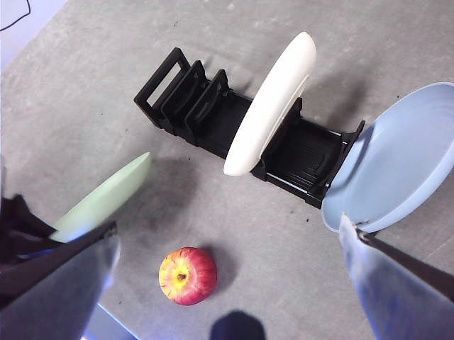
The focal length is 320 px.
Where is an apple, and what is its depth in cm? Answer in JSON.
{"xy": [188, 273], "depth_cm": 39.3}
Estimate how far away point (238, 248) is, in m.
0.453
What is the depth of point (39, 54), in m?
0.736
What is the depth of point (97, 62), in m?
0.681
